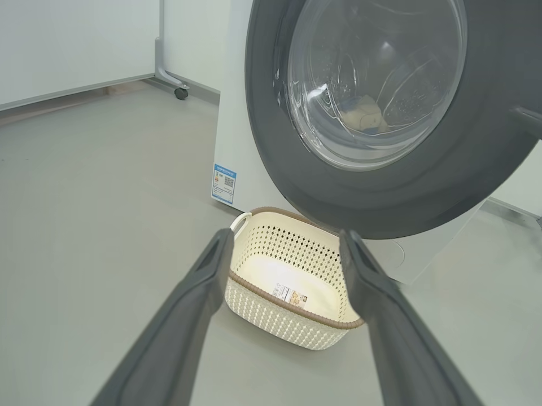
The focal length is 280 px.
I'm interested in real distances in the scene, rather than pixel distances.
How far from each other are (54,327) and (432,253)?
75.0 cm

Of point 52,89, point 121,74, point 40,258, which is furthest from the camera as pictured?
point 121,74

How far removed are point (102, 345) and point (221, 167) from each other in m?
0.441

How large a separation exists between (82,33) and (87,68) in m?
0.128

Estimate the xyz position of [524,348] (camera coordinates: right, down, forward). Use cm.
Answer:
(63.1, 36.4, 64.1)

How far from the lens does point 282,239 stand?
662 mm

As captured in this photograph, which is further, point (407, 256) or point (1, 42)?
point (1, 42)

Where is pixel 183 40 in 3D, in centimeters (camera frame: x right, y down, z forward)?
(-42.0, -78.7, 132.7)

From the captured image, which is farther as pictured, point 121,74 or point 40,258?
point 121,74

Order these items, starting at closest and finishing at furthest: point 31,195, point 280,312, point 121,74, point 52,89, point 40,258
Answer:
point 280,312 → point 40,258 → point 31,195 → point 52,89 → point 121,74

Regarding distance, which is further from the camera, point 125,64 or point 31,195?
point 125,64

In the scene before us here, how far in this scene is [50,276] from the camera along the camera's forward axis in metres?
0.556

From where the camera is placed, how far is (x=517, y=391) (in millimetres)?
551

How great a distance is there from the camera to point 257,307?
0.475 meters

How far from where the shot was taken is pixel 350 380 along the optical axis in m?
0.508

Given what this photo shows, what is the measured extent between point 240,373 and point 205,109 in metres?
1.185

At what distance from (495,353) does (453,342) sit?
4.49 inches

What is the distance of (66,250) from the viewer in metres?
0.608

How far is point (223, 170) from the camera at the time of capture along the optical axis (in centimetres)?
72.5

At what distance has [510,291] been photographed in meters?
0.796

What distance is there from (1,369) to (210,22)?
1.353 m

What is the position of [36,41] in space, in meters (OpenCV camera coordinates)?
(-0.774, -0.534, 0.898)

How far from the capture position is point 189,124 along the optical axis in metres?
1.194
